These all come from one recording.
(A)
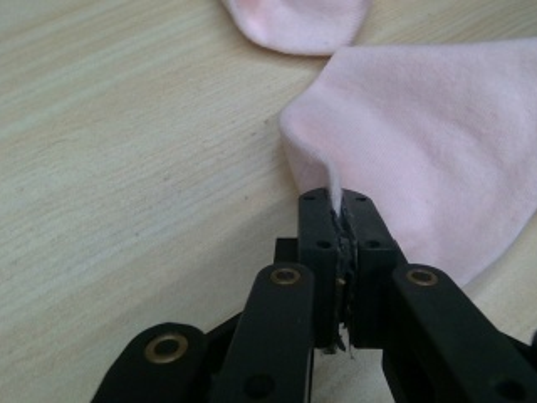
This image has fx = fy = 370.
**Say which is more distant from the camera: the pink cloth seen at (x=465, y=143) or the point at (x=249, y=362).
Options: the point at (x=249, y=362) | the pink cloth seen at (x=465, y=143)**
the pink cloth seen at (x=465, y=143)

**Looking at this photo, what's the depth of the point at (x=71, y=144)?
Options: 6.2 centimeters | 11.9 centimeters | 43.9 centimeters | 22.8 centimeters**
11.9 centimeters

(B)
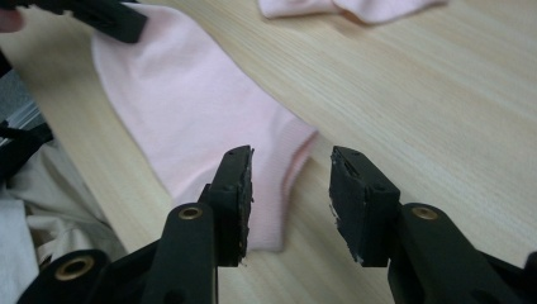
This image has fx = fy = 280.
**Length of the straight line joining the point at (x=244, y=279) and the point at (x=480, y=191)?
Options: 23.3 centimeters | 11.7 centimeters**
11.7 centimeters

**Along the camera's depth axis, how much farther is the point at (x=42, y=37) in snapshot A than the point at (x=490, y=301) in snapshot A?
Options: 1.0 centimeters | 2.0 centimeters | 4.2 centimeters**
2.0 centimeters

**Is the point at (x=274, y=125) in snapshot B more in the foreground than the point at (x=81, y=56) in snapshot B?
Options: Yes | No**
Yes

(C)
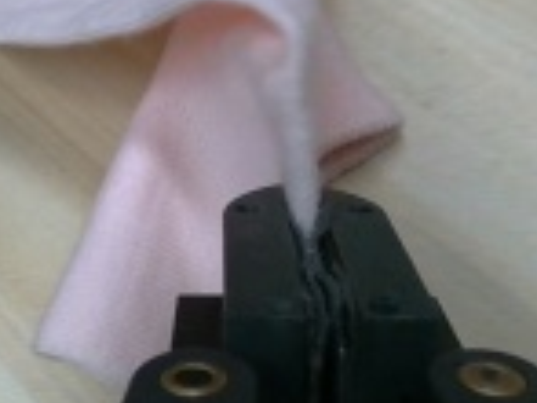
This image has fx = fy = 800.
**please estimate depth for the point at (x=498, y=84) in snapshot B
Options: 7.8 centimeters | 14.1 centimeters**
14.1 centimeters

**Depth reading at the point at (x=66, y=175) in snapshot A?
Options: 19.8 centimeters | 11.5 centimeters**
11.5 centimeters

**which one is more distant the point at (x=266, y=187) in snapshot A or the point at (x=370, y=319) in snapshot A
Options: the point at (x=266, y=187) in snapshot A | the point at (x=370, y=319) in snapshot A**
the point at (x=266, y=187) in snapshot A

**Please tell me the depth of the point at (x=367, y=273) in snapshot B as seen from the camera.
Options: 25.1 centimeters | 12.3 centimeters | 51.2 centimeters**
12.3 centimeters

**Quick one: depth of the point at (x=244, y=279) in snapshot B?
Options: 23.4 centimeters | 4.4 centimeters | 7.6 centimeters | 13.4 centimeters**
13.4 centimeters

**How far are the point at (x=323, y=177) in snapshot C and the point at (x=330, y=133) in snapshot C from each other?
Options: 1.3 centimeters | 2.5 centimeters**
1.3 centimeters

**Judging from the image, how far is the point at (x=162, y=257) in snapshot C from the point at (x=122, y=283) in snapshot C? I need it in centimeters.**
0.7 centimeters

